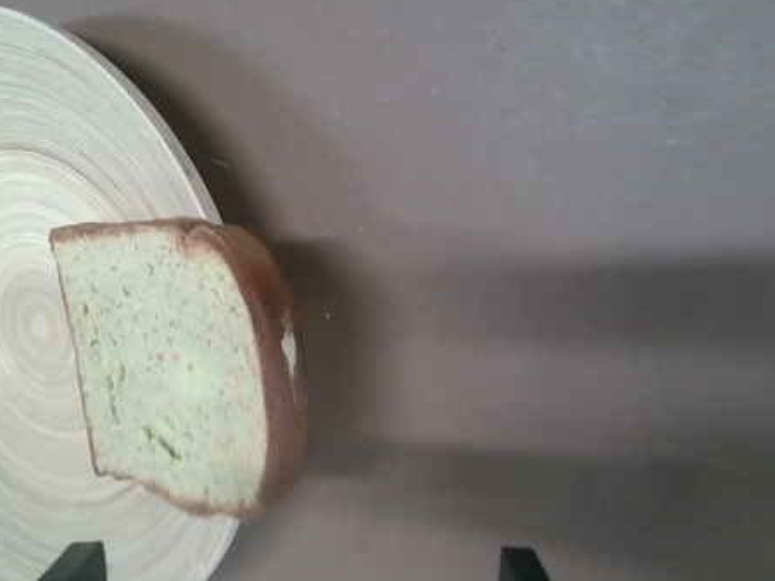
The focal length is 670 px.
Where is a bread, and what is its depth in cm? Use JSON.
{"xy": [178, 302], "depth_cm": 22.9}
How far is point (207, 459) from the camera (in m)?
0.237
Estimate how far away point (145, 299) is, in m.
0.245
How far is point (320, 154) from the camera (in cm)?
26.4
